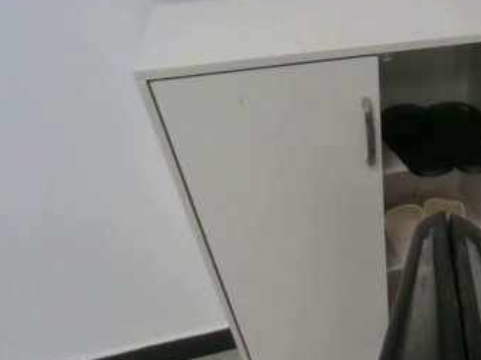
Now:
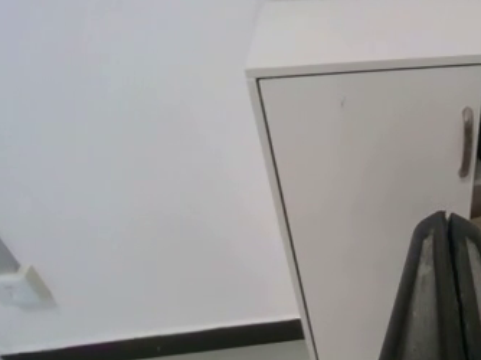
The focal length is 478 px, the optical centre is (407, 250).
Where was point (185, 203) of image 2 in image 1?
[94, 220]
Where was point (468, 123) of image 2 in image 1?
[369, 113]
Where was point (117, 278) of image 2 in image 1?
[26, 306]
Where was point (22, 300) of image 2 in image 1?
out of view
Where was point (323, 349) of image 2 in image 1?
[257, 354]
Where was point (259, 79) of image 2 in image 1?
[150, 82]
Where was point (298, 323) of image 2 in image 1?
[228, 332]
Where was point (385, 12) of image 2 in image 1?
[279, 10]
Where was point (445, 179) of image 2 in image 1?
[354, 170]
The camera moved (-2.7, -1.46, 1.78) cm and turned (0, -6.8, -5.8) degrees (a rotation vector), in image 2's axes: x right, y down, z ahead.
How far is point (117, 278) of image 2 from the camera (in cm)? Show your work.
In image 1: (26, 306)
Lens distortion: small
With the camera's turn undone = (26, 306) rotated by (0, 6.8, 5.8) degrees = (108, 269)
Shift in x = 108 − 117 = -9 px, too small to triangulate
Depth by eye ≈ 81.3 cm
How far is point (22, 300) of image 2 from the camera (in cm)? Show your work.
In image 1: out of view, so can't triangulate
Depth by eye ≈ 79.2 cm
